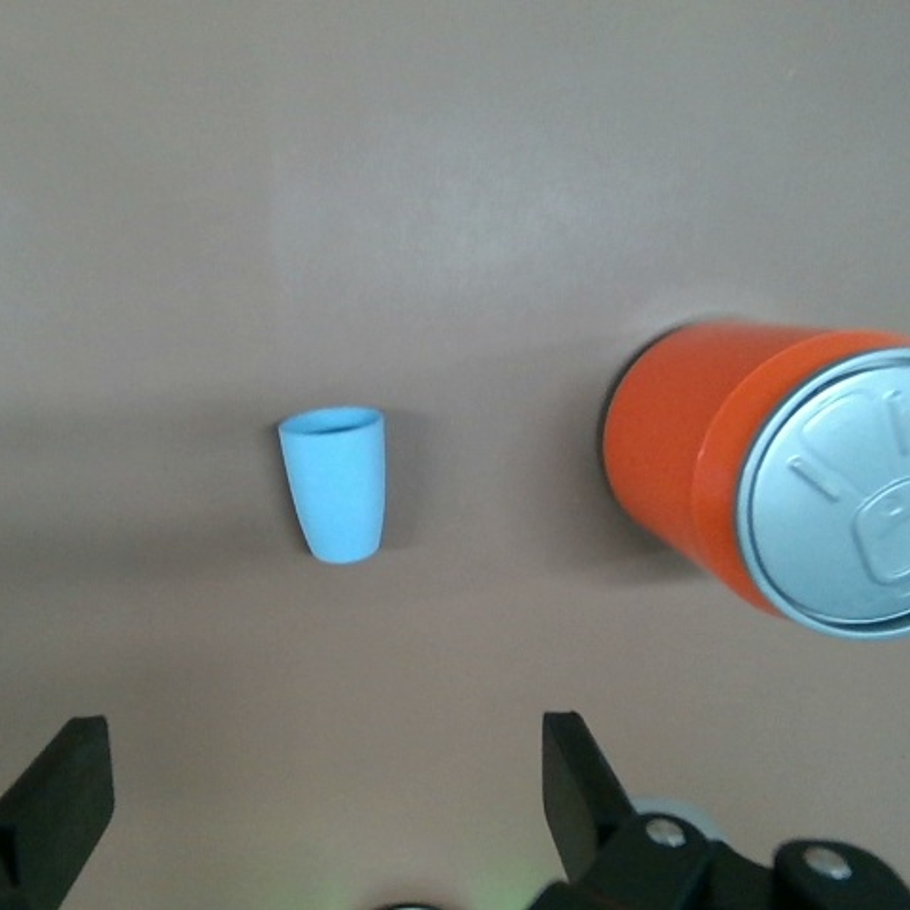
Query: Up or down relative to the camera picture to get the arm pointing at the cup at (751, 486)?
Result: up
